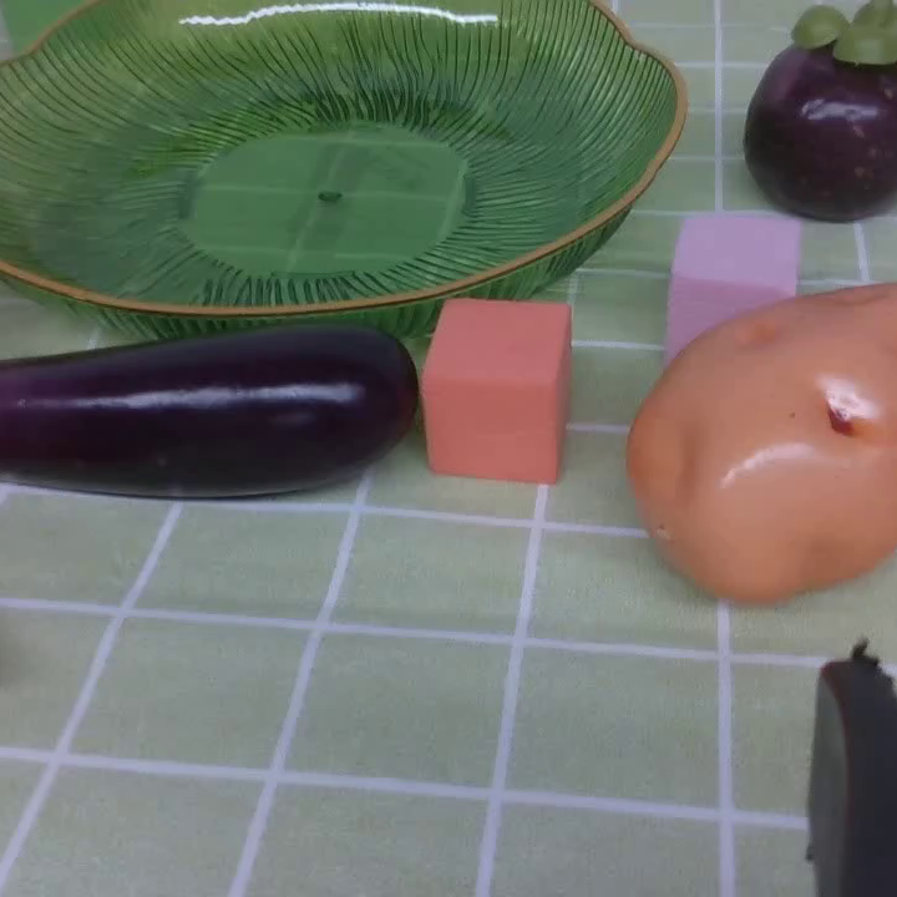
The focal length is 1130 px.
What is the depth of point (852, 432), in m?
0.230
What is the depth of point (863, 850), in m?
0.082
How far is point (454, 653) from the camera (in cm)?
25.8
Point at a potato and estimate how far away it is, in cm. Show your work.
Location: (802, 436)
Edge pixels: (771, 304), (855, 577)
Size in the image = sqrt((855 - 771)^2 + (577 - 304)^2) = 286 px
True size ≈ 6.3 cm
Distance from the camera = focal length * true size / size in the image = 1130 * 6.3 / 286 = 24.9 cm
